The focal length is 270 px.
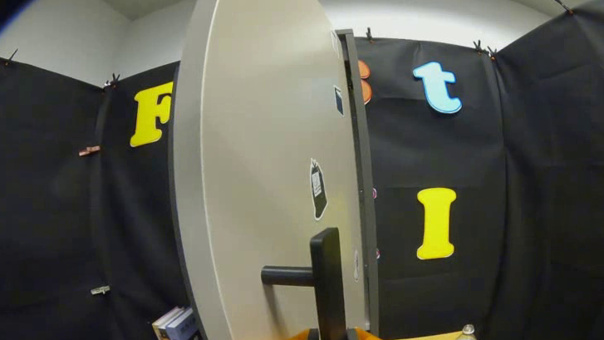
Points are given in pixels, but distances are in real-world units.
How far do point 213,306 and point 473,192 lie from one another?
111.1cm

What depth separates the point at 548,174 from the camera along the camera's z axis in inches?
27.71

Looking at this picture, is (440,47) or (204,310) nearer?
(204,310)

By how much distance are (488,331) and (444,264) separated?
0.51 metres

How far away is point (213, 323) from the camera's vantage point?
9.7 centimetres

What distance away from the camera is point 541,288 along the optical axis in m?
0.64

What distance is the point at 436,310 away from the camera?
89.3cm

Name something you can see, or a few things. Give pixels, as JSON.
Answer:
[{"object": "black bar handle", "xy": [326, 296]}, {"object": "grey cabinet door", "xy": [258, 179]}]

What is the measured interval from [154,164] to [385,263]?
1007 millimetres

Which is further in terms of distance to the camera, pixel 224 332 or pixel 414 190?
pixel 414 190

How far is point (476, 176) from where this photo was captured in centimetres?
94.5

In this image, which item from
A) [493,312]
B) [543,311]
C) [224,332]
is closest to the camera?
[224,332]

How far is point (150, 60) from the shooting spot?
3.628ft

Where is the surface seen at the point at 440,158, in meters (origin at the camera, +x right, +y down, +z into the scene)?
(0.542, -0.071, 0.981)

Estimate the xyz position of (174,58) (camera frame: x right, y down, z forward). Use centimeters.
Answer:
(-60.5, -62.6, 108.8)

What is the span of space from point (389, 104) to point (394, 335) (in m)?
1.12

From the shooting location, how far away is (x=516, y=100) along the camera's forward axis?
2.880 ft

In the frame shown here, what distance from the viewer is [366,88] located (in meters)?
1.05
